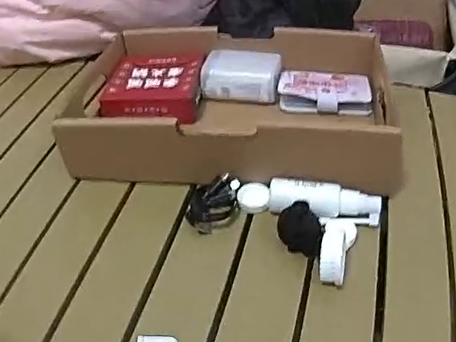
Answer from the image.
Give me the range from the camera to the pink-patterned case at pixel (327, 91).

486 mm.

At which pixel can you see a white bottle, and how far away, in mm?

(316, 194), 380 mm

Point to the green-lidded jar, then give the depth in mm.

The camera can't see the green-lidded jar from here.

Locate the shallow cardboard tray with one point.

(224, 152)

